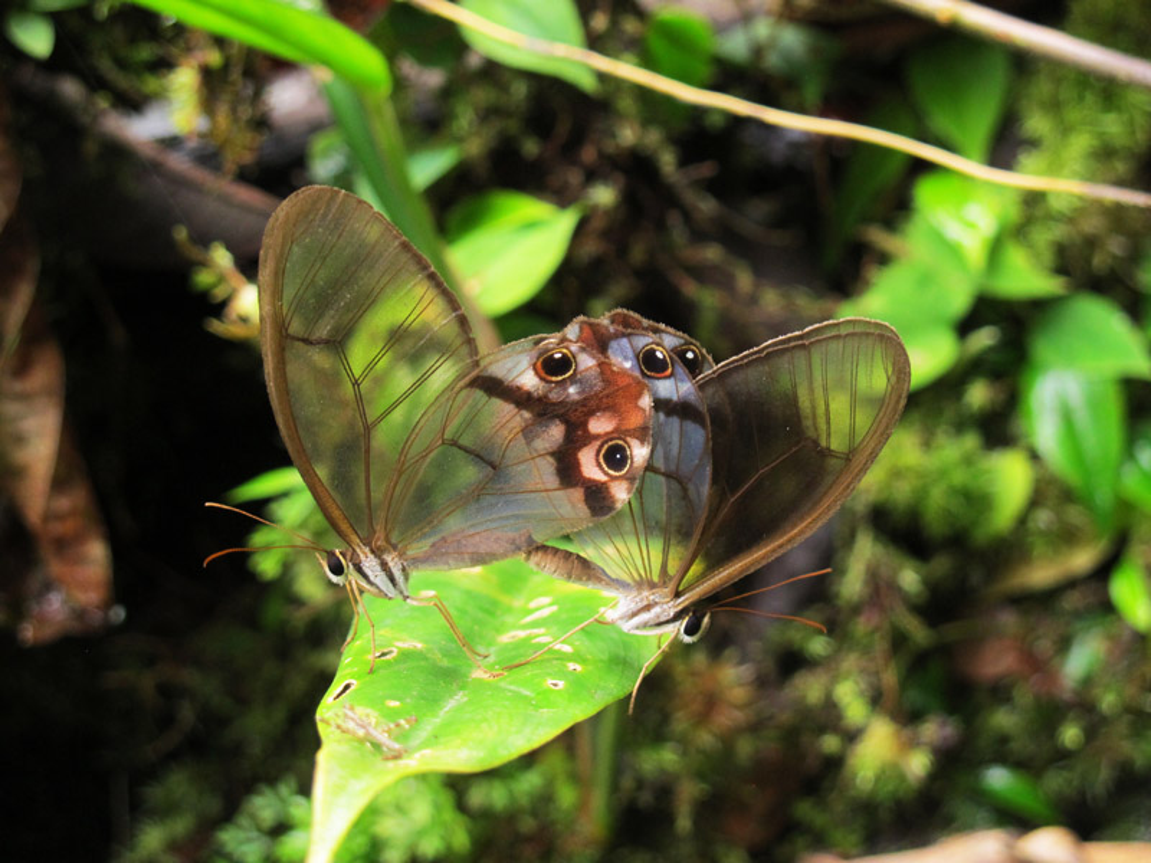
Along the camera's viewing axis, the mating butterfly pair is 119 millimetres out.
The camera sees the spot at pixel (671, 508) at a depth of 119 millimetres.
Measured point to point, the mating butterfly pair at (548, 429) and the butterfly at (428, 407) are 12 millimetres apart.
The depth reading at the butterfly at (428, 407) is 116 millimetres.
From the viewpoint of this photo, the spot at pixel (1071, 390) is 175 millimetres away.
